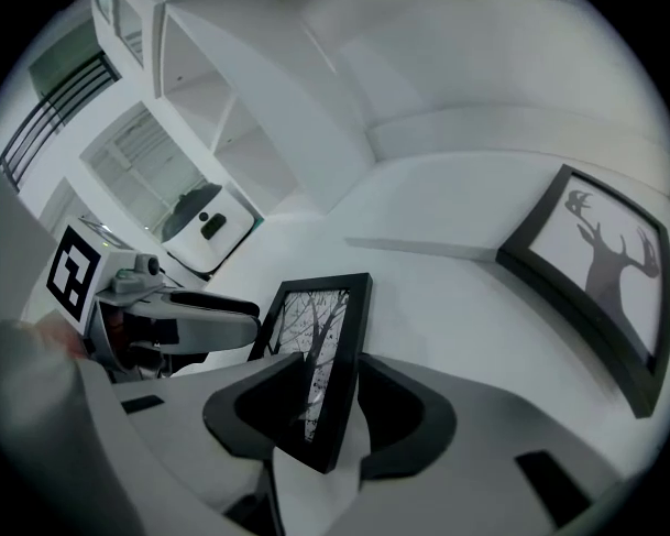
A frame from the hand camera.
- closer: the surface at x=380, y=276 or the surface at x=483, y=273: The surface at x=483, y=273.
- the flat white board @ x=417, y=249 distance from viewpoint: 15.1 cm.
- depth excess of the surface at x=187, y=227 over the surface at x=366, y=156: 34.5 cm.
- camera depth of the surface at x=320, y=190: 28.2 cm.
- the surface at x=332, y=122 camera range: 26.5 cm.
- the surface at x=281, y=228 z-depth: 37.3 cm.
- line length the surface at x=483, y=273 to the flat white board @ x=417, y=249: 6.2 cm.
